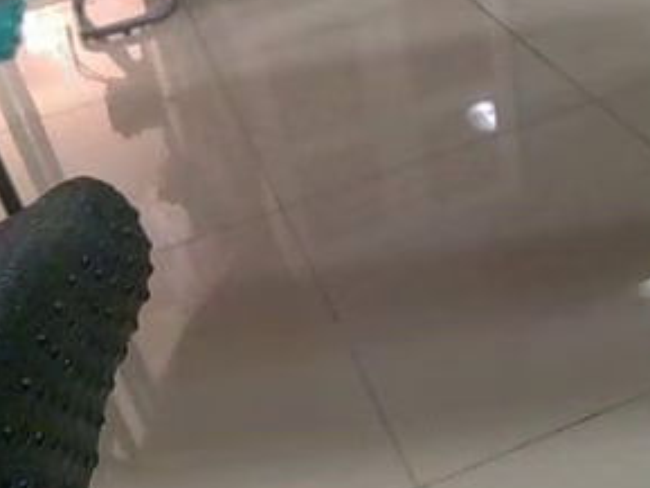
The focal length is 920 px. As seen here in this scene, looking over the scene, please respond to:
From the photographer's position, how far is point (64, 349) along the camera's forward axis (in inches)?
3.09

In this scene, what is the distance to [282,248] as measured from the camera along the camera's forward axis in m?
1.26

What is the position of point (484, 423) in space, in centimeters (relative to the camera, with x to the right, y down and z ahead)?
(16.7, 18.6, 98.1)

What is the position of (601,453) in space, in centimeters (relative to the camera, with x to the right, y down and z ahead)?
(27.4, 20.5, 92.5)

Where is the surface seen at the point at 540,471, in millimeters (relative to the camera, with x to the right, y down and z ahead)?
(213, 222, 927)

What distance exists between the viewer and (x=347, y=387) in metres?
1.06

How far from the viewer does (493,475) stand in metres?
0.94

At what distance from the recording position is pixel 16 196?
1.38 meters

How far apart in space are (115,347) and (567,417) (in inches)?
36.56

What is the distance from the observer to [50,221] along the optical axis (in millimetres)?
89

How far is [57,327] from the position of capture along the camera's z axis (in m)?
0.08

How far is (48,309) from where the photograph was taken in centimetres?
7.7

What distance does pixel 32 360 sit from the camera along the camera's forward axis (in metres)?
0.07
